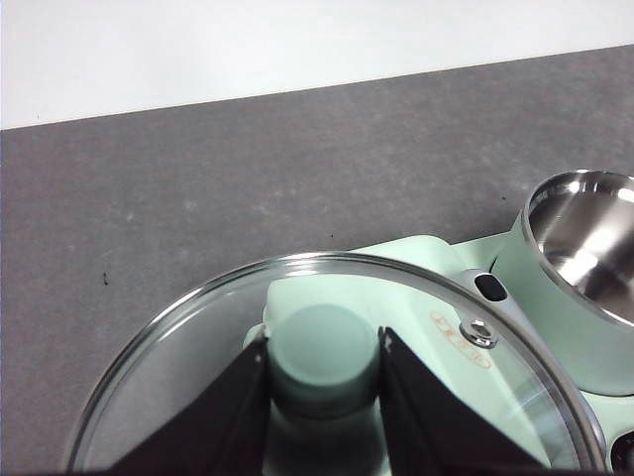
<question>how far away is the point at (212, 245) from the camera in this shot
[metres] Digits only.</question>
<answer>0.48</answer>
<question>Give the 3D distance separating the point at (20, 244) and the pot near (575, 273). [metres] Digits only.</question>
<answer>0.53</answer>
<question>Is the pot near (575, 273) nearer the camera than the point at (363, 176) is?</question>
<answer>Yes.</answer>
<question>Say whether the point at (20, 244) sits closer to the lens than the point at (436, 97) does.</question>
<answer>Yes.</answer>
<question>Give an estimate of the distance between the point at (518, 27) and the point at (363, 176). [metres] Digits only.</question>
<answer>0.42</answer>
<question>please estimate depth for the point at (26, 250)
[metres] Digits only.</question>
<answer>0.45</answer>
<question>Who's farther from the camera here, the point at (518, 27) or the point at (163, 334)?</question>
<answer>point at (518, 27)</answer>
